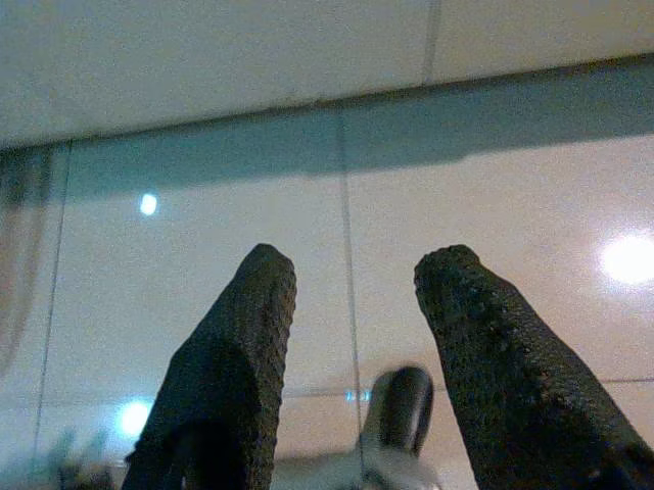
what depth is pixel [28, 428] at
About 0.704 meters.
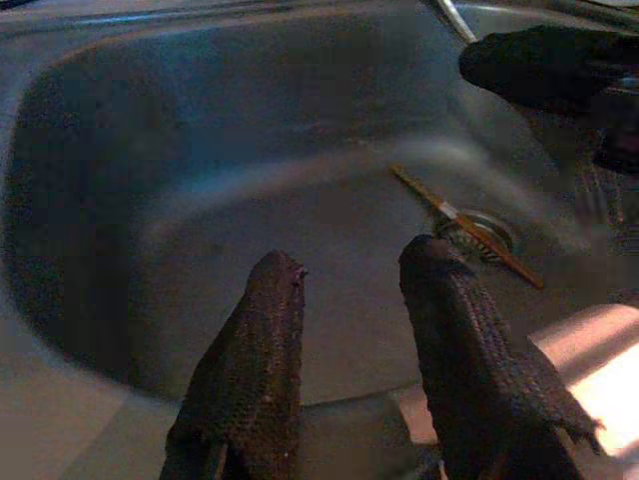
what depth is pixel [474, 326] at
About 0.068 meters.
